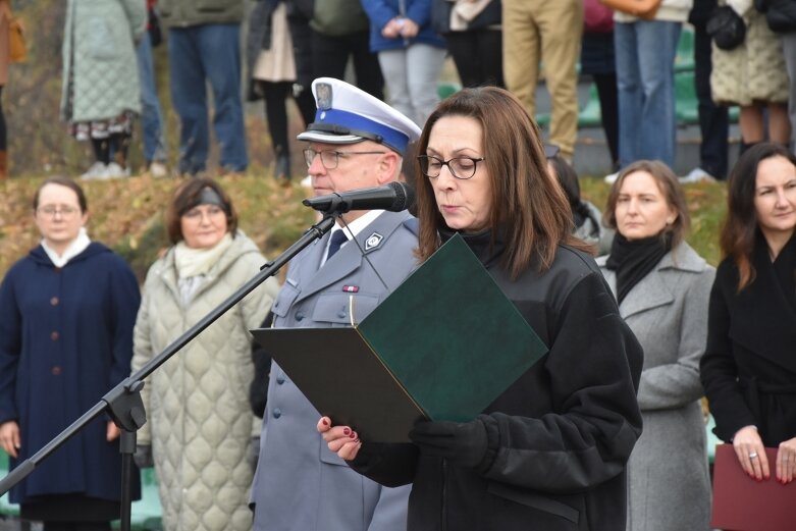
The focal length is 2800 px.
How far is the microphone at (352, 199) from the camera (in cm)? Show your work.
Edges: (302, 200), (415, 196)
Physical size across the line of sight ≈ 27.6 cm
Apparent size = √((415 − 302)² + (200 − 196)²) = 113 px
Distance = focal length × physical size ÷ apparent size = 2800 × 27.6 ÷ 113 = 683.9 cm
